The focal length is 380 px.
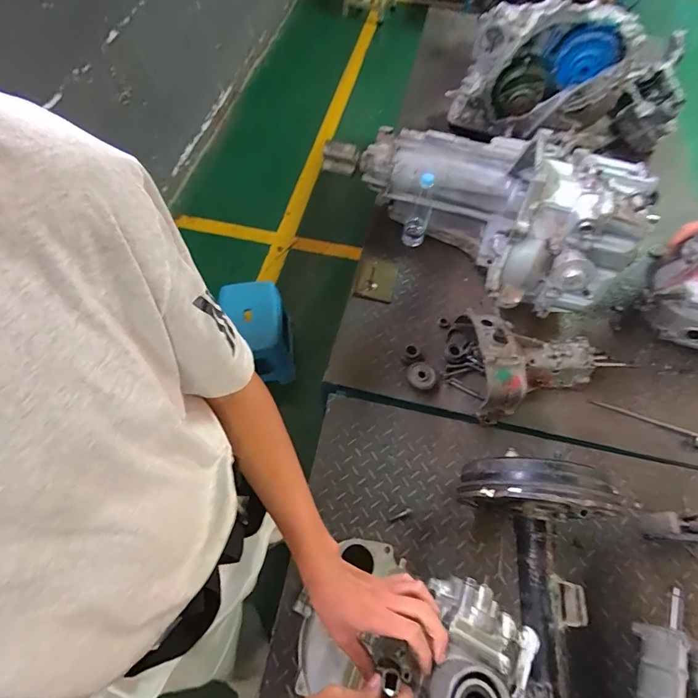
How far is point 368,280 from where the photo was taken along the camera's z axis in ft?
3.512

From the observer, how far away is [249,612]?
1121mm

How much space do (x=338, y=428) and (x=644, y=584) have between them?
27.87 inches

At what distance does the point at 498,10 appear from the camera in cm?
101.4

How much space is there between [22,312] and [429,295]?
38.10 inches

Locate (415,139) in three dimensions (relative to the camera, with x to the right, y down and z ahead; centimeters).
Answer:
(17.5, -55.3, 100.6)

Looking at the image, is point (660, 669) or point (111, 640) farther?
point (660, 669)

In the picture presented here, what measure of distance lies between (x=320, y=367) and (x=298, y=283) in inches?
17.72

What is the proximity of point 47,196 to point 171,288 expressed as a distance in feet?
0.317

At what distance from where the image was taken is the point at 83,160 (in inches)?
8.73

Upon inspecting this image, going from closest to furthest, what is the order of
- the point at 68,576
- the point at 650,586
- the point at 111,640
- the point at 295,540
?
the point at 68,576
the point at 111,640
the point at 295,540
the point at 650,586

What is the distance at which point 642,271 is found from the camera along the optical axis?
110.5 centimetres

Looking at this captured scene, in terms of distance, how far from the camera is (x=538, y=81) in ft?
3.477

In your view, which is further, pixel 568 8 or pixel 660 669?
pixel 568 8

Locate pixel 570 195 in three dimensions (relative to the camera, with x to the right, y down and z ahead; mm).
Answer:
(434, -301, 748)

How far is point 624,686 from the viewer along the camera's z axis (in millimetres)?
706

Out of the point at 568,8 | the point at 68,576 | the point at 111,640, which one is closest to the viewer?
the point at 68,576

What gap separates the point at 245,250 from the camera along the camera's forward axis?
1.991 m

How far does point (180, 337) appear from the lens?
1.086 feet

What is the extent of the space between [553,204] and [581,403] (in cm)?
49.1

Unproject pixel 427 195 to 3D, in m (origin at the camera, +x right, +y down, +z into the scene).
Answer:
(0.216, -0.426, 1.056)

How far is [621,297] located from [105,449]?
1250 mm

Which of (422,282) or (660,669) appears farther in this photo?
(422,282)
